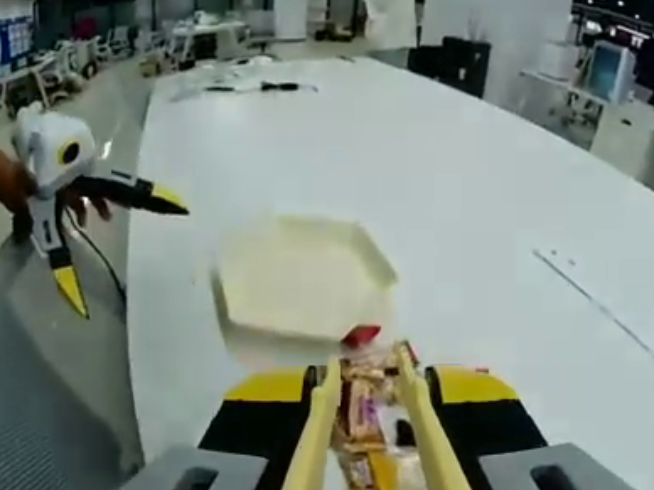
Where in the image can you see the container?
[300,276]

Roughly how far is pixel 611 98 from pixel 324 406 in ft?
8.194

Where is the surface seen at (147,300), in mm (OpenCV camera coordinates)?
(-233, 75, 416)

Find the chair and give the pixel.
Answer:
[19, 423]

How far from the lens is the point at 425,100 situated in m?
1.155

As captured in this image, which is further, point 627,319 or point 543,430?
point 627,319

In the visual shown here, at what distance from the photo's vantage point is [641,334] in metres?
0.341

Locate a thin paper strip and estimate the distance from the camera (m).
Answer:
(600,305), 0.393 m

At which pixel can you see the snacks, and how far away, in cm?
(368, 420), 28.3 cm

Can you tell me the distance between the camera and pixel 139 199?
1.140ft

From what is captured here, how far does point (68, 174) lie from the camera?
0.281 metres

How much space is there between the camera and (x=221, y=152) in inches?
29.80

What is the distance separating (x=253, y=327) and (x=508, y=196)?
53.9 cm

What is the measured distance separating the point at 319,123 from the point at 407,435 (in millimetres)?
804

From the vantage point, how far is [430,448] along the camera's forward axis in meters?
0.067

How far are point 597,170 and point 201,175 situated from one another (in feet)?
3.244

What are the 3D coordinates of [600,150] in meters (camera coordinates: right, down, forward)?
(1.781, -0.589, 1.768)

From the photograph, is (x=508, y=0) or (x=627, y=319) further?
(x=508, y=0)

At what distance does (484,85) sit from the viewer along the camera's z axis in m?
2.530

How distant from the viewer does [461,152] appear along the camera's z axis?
2.576ft

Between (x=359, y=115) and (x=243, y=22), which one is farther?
(x=243, y=22)
